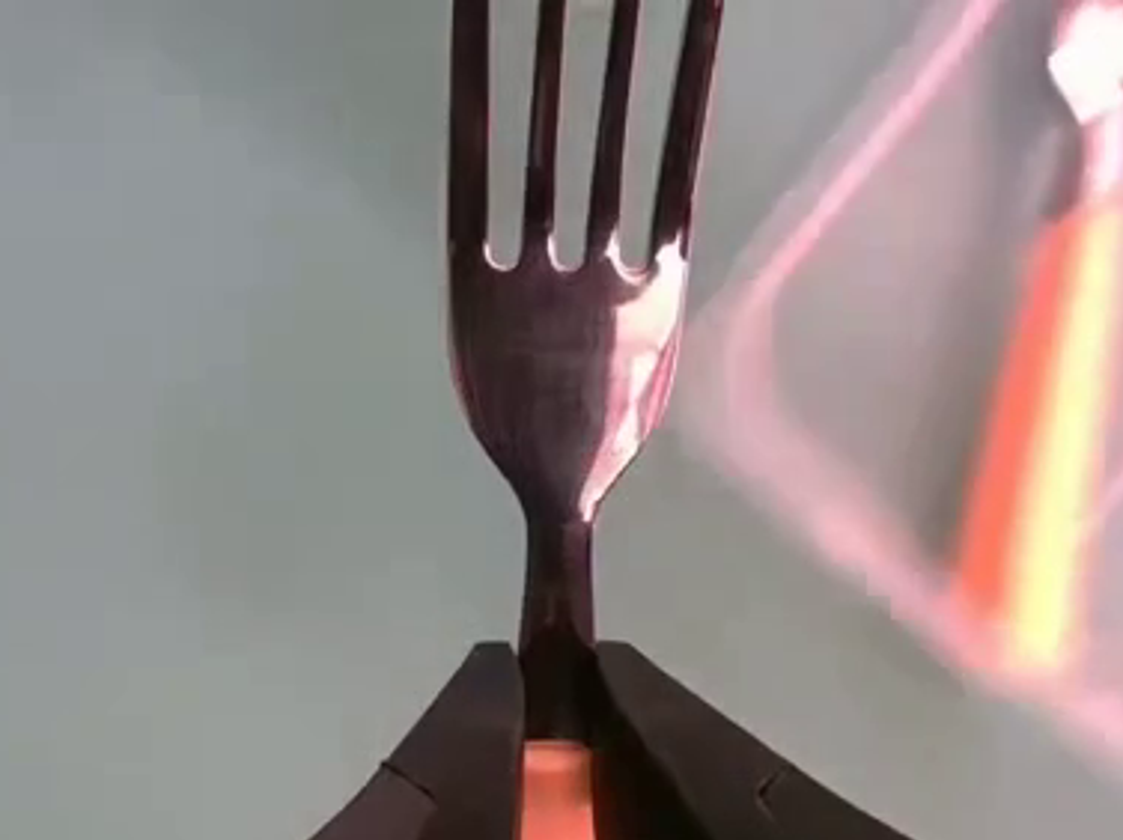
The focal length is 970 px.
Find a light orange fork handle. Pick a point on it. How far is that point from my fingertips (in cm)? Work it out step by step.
Where the fingertips would meet: pixel (575, 695), depth ≈ 10.9 cm
Light orange fork handle: pixel (1038, 472), depth ≈ 23.8 cm
Forward = object depth - fingertip depth = 23.8 - 10.9 = 12.9 cm
Right of the fingertips ≈ 12.7 cm
Down from the fingertips ≈ -3.3 cm
Distance = √(forward² + right² + down²) = √(12.9² + 12.7² + (-3.3)²) = 18.4 cm
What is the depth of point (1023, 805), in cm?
26.0
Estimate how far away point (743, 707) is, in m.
0.252
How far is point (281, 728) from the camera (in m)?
0.243
